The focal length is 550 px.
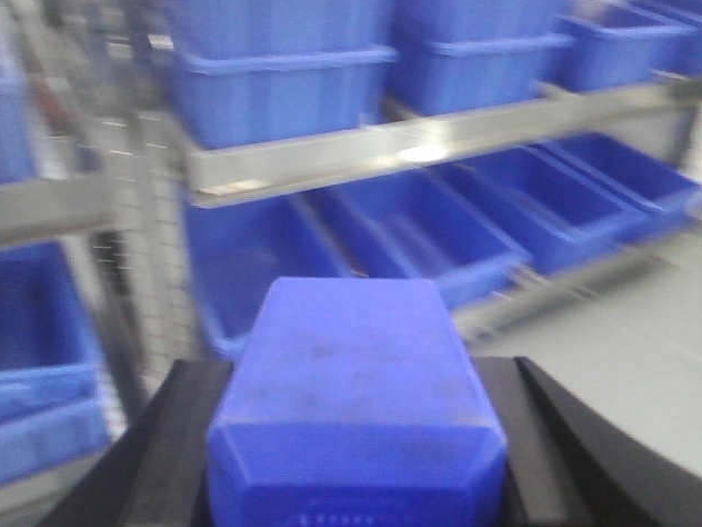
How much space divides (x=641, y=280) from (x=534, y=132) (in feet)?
3.46

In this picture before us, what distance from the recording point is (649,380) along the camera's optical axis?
1.60 metres

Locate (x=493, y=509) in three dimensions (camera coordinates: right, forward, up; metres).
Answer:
(0.020, 0.080, -0.035)

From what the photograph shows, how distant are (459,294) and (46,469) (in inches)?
37.25

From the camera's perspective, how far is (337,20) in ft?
2.94

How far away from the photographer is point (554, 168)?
1872 millimetres

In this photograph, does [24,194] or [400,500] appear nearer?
[400,500]

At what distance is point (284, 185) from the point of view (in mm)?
1013

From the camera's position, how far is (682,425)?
1.47 m

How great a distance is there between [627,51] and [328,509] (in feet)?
5.04

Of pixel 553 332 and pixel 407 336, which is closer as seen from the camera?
pixel 407 336

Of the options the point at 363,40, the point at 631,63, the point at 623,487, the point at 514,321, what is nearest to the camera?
the point at 623,487

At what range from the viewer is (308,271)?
1268mm

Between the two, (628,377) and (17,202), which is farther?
(628,377)

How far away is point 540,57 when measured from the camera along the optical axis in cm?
122.0

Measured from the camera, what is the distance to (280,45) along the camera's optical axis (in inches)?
34.23

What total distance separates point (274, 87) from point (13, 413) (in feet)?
2.15

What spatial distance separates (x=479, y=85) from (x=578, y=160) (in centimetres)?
85.9

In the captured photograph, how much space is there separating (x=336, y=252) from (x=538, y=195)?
106.1 cm

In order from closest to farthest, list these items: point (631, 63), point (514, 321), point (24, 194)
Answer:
point (24, 194), point (631, 63), point (514, 321)

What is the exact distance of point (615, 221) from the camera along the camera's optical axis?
66.52 inches

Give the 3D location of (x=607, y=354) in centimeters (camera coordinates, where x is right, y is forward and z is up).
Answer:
(77.8, 169.4, -27.5)

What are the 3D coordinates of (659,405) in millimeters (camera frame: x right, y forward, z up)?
(838, 1522, -385)
